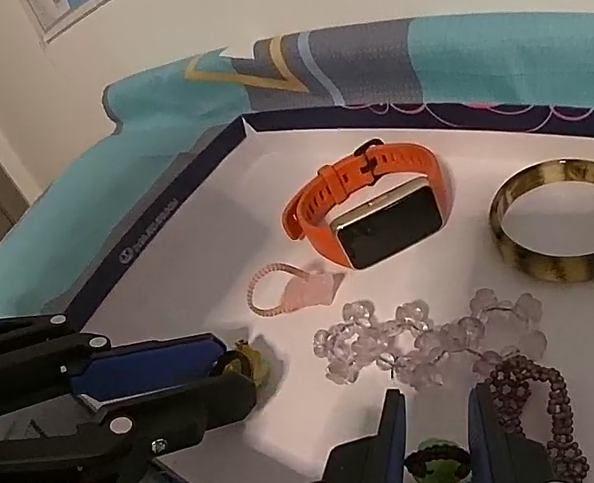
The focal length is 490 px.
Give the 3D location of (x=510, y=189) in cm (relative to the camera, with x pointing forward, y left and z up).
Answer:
(18.4, -8.5, 2.2)

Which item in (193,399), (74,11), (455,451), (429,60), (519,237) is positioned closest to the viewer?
(455,451)

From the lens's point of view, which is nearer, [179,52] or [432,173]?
[432,173]

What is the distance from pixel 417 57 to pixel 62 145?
84.9 centimetres

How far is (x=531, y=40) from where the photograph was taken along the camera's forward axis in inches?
8.92

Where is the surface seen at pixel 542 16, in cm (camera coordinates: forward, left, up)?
(22.3, -12.5, 12.7)

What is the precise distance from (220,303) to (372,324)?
0.080 meters

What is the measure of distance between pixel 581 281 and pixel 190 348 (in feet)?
0.466

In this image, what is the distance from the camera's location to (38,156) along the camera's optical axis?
1104 mm

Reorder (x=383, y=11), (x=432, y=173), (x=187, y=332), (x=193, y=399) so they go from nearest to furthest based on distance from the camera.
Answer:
(x=193, y=399)
(x=432, y=173)
(x=187, y=332)
(x=383, y=11)

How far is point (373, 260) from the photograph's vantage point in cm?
19.6

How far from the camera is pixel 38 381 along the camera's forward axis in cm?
15.9

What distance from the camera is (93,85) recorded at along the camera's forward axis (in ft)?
2.100

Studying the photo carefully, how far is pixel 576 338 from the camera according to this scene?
0.133 metres

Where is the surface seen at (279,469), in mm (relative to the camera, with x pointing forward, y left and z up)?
(152, 9, -75)

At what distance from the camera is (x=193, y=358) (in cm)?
17.6

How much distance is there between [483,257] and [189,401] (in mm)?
117

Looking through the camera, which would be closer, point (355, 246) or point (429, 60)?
point (355, 246)

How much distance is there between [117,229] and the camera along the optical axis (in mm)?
340

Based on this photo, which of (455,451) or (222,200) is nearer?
(455,451)

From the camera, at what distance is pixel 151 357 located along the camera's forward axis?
16.9 cm

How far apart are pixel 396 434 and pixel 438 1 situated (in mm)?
261

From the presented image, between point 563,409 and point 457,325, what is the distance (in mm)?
49
